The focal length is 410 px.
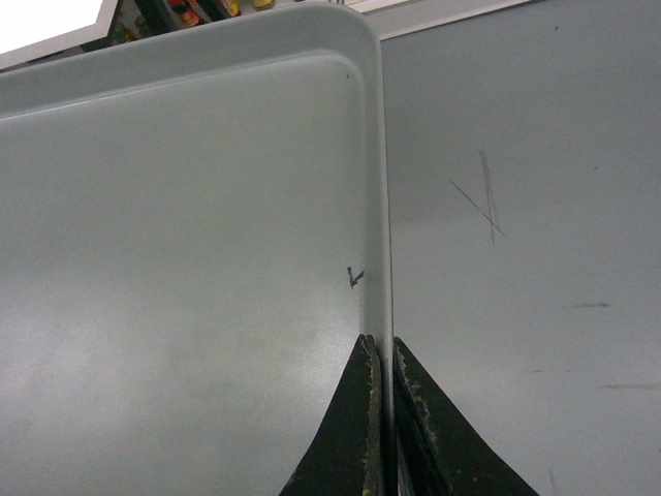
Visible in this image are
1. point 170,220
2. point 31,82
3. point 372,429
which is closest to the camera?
point 372,429

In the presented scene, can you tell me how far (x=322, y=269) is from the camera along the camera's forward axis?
11.8 cm

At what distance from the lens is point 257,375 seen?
0.11 metres

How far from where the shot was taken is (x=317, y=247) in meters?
0.12

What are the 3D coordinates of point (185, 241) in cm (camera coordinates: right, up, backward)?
(-4.9, 0.4, -13.3)

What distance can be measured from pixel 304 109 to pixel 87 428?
0.12 metres

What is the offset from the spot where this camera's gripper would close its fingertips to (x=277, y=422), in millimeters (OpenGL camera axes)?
(-24, -20, -3)

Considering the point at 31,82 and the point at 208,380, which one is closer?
the point at 208,380

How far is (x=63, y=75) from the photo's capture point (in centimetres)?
17.3

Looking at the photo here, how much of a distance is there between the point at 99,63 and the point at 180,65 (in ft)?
0.11

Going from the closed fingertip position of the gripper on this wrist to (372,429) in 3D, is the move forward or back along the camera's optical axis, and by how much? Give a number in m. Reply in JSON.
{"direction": "back", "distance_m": 0.032}

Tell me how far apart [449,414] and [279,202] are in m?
0.08

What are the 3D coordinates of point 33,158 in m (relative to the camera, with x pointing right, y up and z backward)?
(-0.129, 0.041, -0.176)

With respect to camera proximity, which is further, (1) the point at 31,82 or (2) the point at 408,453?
(1) the point at 31,82

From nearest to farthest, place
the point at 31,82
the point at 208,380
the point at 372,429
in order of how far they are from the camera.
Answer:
the point at 372,429 → the point at 208,380 → the point at 31,82

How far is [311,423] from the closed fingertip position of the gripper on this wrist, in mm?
24

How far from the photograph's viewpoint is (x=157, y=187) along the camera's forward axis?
0.479 feet

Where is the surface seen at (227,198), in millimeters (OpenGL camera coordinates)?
(-36, 18, -137)

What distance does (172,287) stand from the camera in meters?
0.13

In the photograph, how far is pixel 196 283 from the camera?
0.12 meters

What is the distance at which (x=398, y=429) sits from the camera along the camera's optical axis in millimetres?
84

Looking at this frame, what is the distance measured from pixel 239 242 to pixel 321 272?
3.0 centimetres

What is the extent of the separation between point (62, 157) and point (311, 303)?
130 mm

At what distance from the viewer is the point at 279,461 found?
0.329 feet

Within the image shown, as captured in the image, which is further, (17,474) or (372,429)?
(17,474)

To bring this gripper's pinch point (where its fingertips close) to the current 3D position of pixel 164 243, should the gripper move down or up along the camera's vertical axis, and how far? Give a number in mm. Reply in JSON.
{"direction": "up", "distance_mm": 27}

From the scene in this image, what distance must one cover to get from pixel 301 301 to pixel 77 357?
0.235ft
